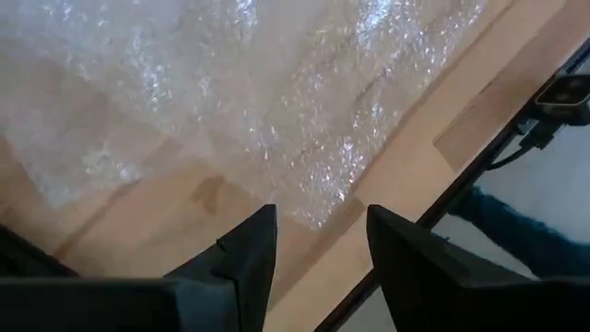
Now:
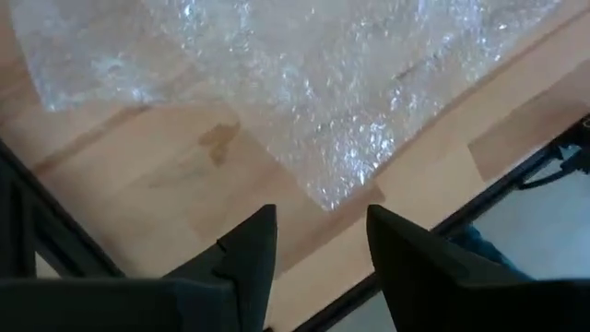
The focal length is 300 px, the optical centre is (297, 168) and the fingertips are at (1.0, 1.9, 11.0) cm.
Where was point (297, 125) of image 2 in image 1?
[272, 166]
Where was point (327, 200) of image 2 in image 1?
[314, 221]
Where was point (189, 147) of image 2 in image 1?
[184, 204]
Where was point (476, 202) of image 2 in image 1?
[450, 192]
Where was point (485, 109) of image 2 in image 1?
[441, 108]
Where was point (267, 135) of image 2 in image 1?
[248, 181]
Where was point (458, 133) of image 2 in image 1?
[422, 135]
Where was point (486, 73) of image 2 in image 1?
[435, 77]
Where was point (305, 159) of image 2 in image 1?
[286, 193]
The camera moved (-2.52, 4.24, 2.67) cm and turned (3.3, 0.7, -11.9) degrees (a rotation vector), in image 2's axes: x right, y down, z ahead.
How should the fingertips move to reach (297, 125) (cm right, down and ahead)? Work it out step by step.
Same point in image 1: (272, 166)
Lens distortion: small
With the camera's turn undone = (272, 166) rotated by (-3.3, -0.7, 11.9) degrees = (267, 178)
Disparity in y = 178 − 125 = 53 px
Pixels from centre = 178 − 168 = 10 px
Depth = (focal length × move down − pixels from centre × move ahead) ÷ disparity = (300 × 4.24 − 10 × 2.67) ÷ 53 = (1272 − 26.7) ÷ 53 = 1245.3 ÷ 53 = 23.5 cm
Right of the camera = (x − centre x) × depth ÷ focal length = (297 − 297) × 23.5 ÷ 300 = 0.0 cm
Down from the camera = (y − centre y) × depth ÷ focal length = (125 − 168) × 23.5 ÷ 300 = -3.4 cm
Offset = (right, down, depth) − fingertips = (0.0, -3.4, 23.5) − (1.0, 1.9, 11.0) = (-1.0, -5.3, 12.5) cm
Is that point where the fingertips would close? no
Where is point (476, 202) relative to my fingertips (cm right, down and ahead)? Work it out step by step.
Same point in image 1: (450, 192)
Lens distortion: small
With the camera's turn undone = (450, 192) rotated by (-3.3, -0.7, 11.9) degrees = (437, 240)
Disparity in x = 437 − 476 = -39 px
Pixels from centre = 437 − 297 = 140 px
Depth = (focal length × move right − pixels from centre × move ahead) ÷ disparity = (300 × (-2.52) − 140 × 2.67) ÷ (-39) = (-756 − 373.8) ÷ (-39) = -1129.8 ÷ (-39) = 29.0 cm
Right of the camera ≈ 17.5 cm
Down from the camera ≈ 3.3 cm
Offset = (right, down, depth) − fingertips = (17.5, 3.3, 29.0) − (1.0, 1.9, 11.0) = (16.5, 1.4, 18.0) cm
Is that point where the fingertips would close? no
